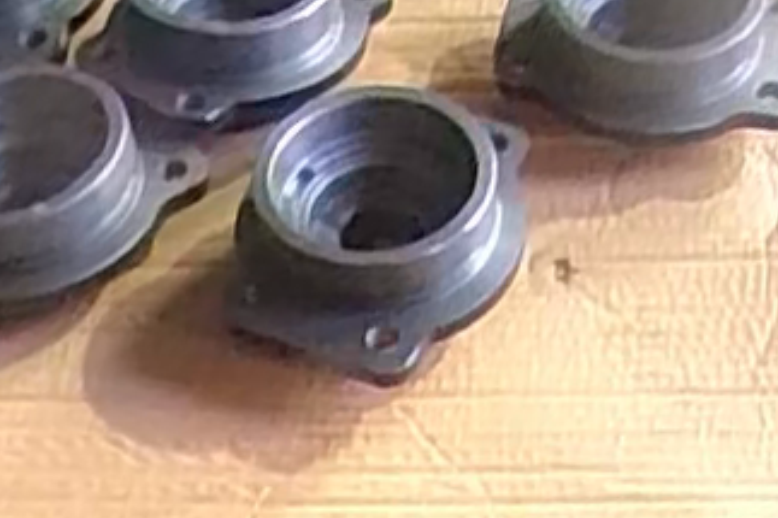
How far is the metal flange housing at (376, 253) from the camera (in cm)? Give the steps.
Opposite edges: (233, 233), (525, 233)
Real span: about 10.6 cm
Span in pixels = 525 - 233 = 292 px
Focal length: about 1510 px
Distance = focal length * real span / span in pixels = 1510 * 10.6 / 292 = 54.8 cm
